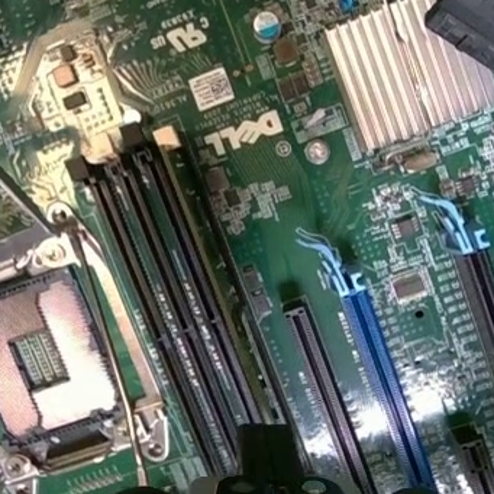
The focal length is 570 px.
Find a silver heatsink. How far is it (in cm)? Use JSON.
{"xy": [407, 84], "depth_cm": 18.0}
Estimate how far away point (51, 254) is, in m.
0.203
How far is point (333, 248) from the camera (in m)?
0.199
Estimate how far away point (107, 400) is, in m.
0.212
